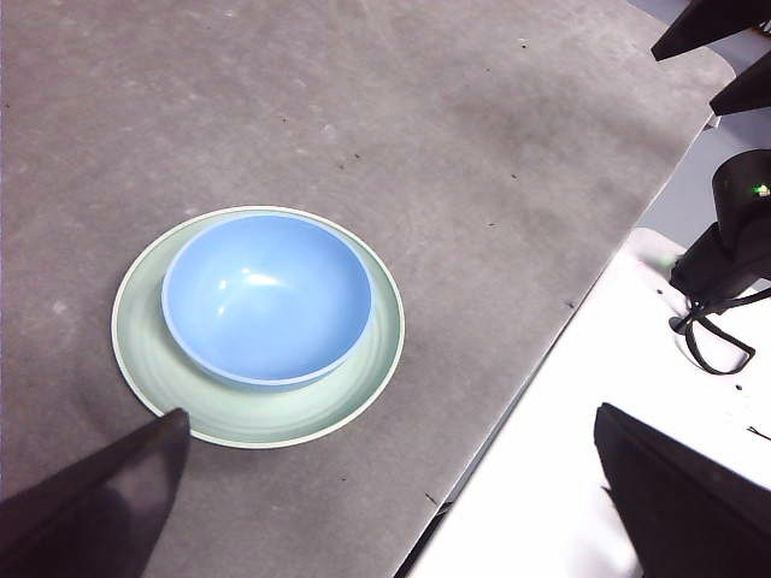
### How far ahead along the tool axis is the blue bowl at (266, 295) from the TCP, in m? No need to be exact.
about 0.28 meters

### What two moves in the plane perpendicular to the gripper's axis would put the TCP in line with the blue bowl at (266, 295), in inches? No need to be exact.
left by 4 inches, down by 3 inches

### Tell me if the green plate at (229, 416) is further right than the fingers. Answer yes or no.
no

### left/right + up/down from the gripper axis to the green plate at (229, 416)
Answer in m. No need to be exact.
left by 0.11 meters, down by 0.13 meters

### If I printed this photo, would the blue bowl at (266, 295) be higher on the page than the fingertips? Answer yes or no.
yes

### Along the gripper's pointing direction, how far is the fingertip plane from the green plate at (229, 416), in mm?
about 202 millimeters

